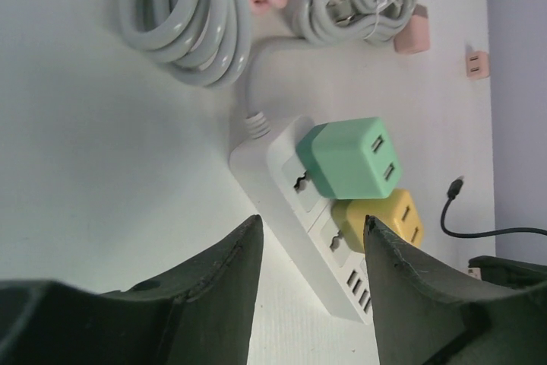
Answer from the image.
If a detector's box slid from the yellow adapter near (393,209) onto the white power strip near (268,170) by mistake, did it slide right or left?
left
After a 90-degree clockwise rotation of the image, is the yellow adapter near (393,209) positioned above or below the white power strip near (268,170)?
below
